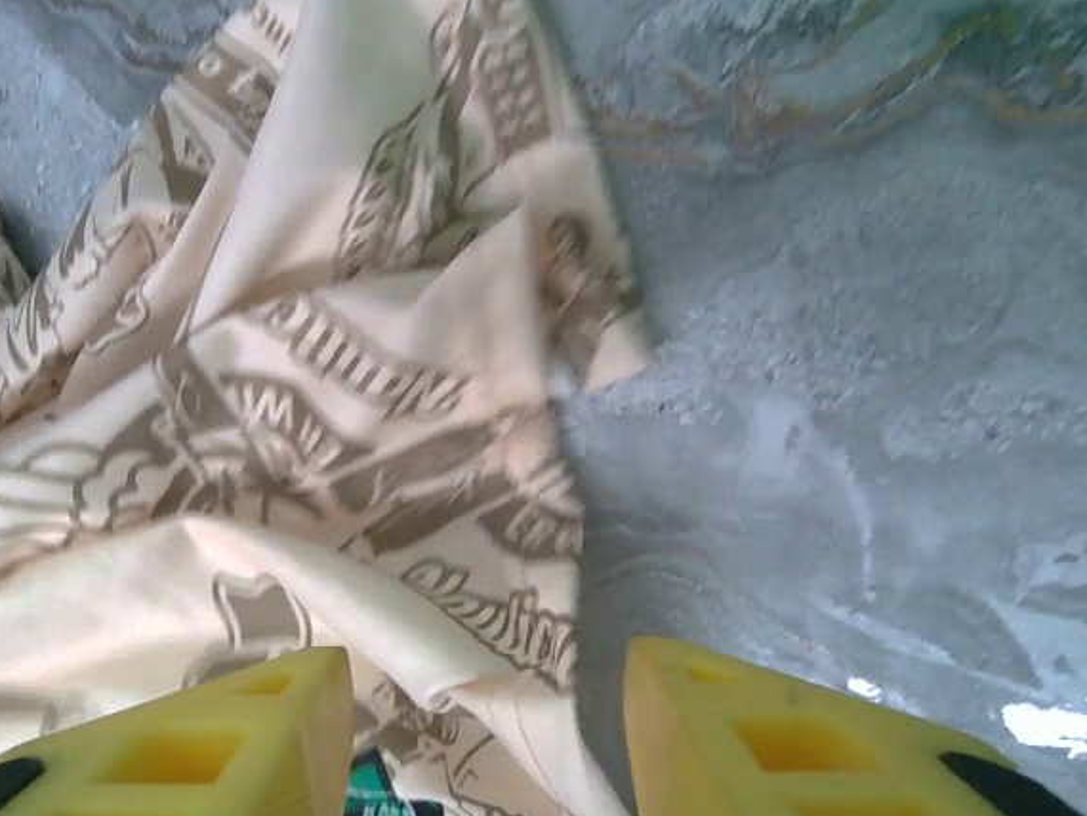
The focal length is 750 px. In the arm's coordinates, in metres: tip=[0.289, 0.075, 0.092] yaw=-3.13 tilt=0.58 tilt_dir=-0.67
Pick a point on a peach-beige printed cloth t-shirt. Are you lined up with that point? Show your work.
Peach-beige printed cloth t-shirt: pixel (252, 433)
Spot straight below the gripper: (651, 524)
Offset right in the picture: about -0.081 m
Offset up in the picture: about 0.022 m
Picture right, in the arm's axes = (cos(yaw), sin(yaw)) = (cos(-3.13), sin(-3.13)) = (-1.000, -0.012)
Picture up, in the arm's axes = (-sin(yaw), cos(yaw)) = (0.012, -1.000)
Move = offset right * picture right + offset up * picture up = -0.081 * (-1.000, -0.012) + 0.022 * (0.012, -1.000) = (0.081, -0.021) m
Target = tip + move = (0.289, 0.075) + (0.081, -0.021) = (0.370, 0.054) m
Distance to move = sqrt(0.081^2 + (-0.021)^2) = 0.084 m
Lined up (within 0.02 m)? 0.084 >= 0.02, so no
